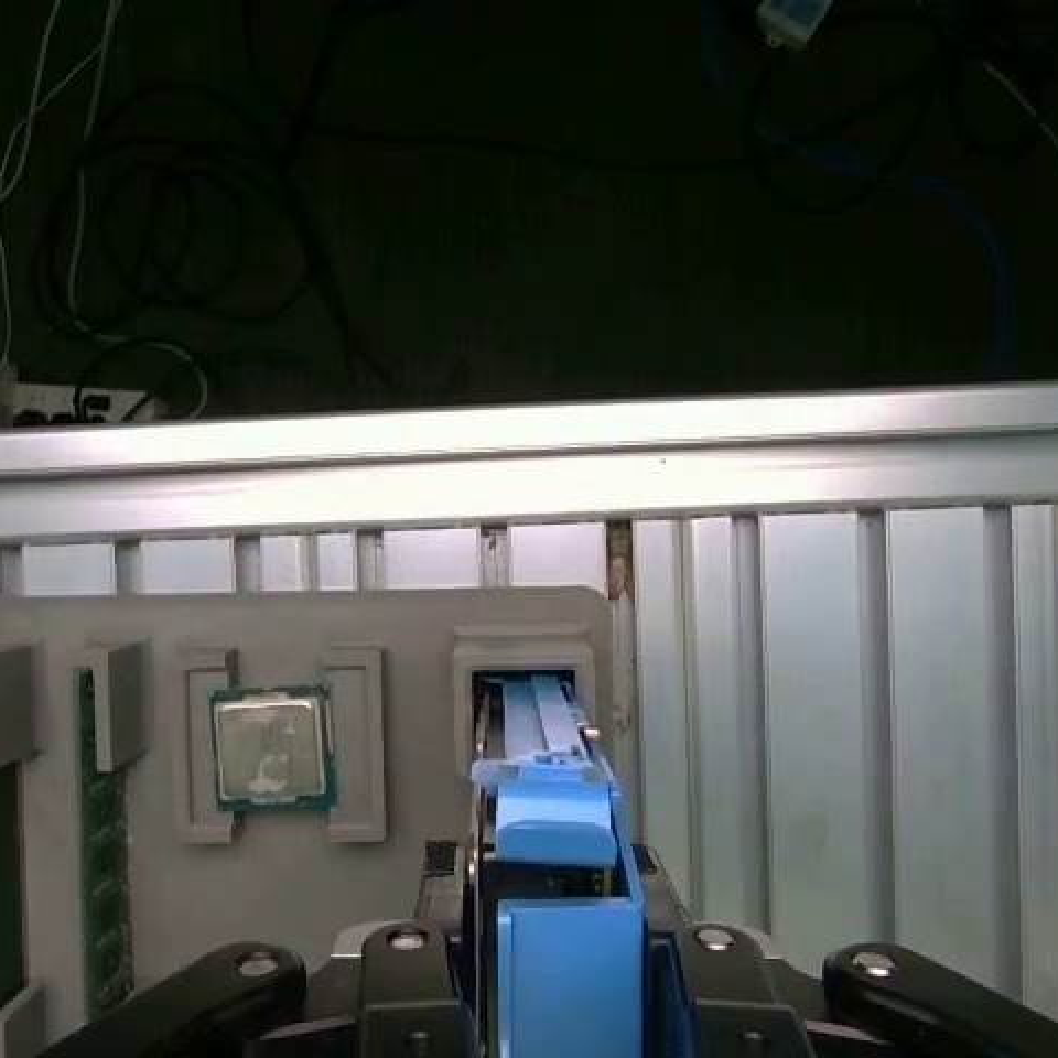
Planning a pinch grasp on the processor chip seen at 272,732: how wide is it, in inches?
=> The processor chip seen at 272,732: about 1.3 in.
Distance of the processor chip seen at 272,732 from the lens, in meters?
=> Maybe 0.260 m.
